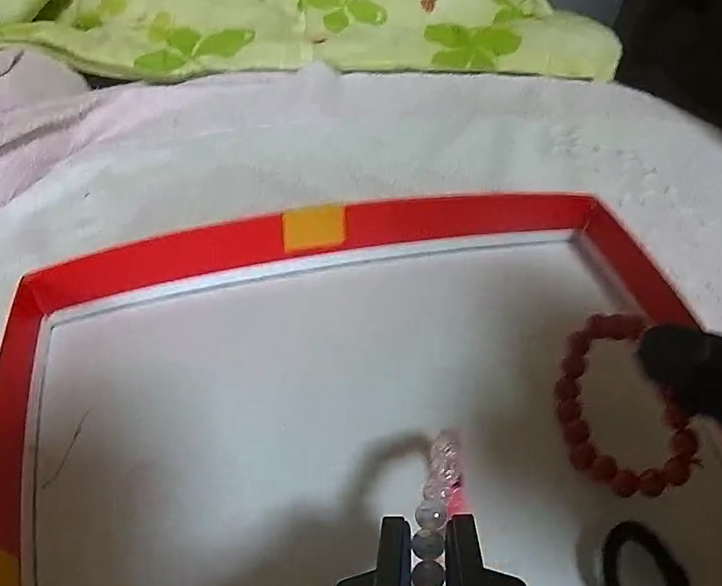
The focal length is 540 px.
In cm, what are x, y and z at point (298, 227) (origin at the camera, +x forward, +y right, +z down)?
(22.3, -2.6, -2.8)

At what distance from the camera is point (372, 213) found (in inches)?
9.01

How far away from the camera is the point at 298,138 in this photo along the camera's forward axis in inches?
13.48

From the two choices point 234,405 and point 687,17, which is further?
point 687,17

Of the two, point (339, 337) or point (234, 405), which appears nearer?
point (234, 405)

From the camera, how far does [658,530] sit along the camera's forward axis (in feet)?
0.498

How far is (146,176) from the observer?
0.312m

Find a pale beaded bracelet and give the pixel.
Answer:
(428, 535)

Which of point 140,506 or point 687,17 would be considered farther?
point 687,17

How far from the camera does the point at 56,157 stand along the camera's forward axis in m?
0.334

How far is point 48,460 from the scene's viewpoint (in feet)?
0.534

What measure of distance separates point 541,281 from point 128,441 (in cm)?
18.5

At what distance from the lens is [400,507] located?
0.515 ft

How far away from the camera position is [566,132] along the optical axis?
1.291 feet

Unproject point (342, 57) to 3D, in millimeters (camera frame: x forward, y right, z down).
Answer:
(446, -20, -210)

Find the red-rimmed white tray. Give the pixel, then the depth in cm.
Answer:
(7, 442), 15.2 cm

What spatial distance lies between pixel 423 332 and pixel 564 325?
63mm

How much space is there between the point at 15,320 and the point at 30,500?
69mm

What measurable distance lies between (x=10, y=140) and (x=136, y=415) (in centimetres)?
25.8
